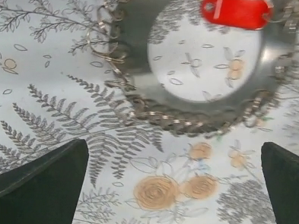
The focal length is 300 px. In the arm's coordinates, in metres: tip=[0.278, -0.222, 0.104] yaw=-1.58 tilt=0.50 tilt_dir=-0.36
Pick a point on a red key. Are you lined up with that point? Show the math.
Red key: pixel (235, 8)
Going straight down, the gripper lands at: (153, 89)
Error right in the image ≈ 0.057 m
Error up in the image ≈ 0.060 m
Image right, in the arm's axes = (cos(yaw), sin(yaw)) = (cos(-1.58), sin(-1.58)) = (-0.009, -1.000)
Image up, in the arm's axes = (-sin(yaw), cos(yaw)) = (1.000, -0.009)
Move = error right · image right + error up · image up = 0.057 · (-0.009, -1.000) + 0.060 · (1.000, -0.009) = (0.059, -0.058) m
Target = tip + move = (0.278, -0.222) + (0.059, -0.058) = (0.337, -0.280) m
Length of the move = √(0.059² + (-0.058)²) = 0.083 m
Lined up (within 0.02 m)? 0.083 ≥ 0.02, so no
